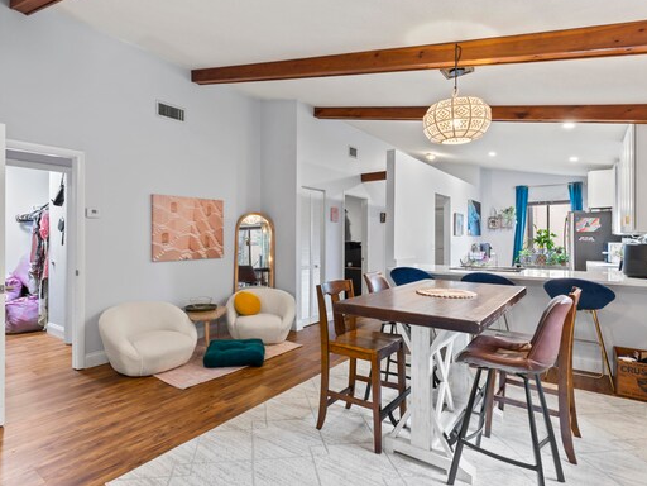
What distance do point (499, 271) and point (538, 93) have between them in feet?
6.09

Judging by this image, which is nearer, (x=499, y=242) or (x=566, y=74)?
(x=566, y=74)

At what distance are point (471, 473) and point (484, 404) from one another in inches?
14.7

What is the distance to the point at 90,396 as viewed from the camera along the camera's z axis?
9.89ft

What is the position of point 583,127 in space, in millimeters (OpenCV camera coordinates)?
(3269, -1457, 5194)

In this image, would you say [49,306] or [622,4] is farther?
[49,306]

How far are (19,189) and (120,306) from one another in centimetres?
363

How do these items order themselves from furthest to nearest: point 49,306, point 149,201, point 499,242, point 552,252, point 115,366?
point 499,242 > point 552,252 > point 49,306 > point 149,201 > point 115,366

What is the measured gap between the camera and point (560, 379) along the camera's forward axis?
2253 mm

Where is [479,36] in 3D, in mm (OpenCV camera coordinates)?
(1186, -1581, 3116)

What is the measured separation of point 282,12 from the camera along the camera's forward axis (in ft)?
9.88

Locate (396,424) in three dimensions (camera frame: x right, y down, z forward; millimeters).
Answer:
(468, 1186, 2557)

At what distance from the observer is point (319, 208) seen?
5954 mm

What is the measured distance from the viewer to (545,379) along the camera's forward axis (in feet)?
12.1

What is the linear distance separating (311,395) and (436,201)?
5.14 meters

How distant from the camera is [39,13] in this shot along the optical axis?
10.7 ft

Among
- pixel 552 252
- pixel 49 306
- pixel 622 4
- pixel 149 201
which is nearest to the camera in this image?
pixel 622 4

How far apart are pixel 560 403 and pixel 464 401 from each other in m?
0.77

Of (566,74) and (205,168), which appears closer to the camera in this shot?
(566,74)

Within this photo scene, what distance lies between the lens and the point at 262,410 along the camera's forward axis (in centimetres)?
286

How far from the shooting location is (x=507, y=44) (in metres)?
3.07

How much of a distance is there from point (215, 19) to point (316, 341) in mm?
3567

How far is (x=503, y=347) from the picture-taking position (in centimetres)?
234
